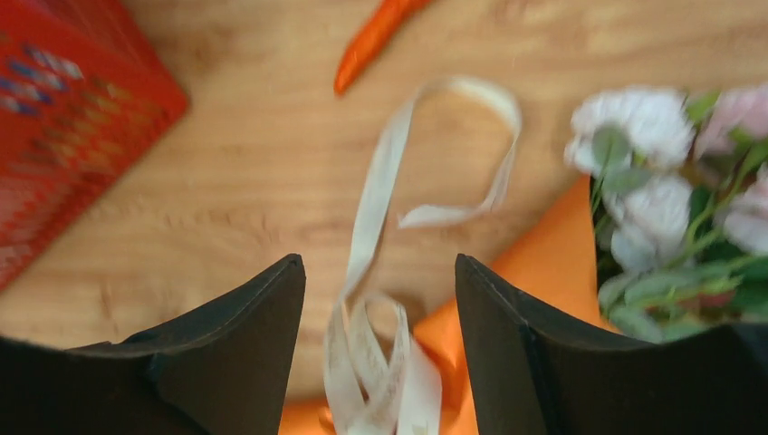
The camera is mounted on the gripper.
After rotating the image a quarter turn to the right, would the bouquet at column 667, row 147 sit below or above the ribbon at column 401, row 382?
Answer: below
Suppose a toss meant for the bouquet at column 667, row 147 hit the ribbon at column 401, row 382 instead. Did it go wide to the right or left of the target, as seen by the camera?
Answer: left
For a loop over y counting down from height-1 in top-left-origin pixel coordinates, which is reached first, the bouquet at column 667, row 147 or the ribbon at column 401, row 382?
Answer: the ribbon
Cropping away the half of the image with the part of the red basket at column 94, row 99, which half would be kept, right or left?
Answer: right
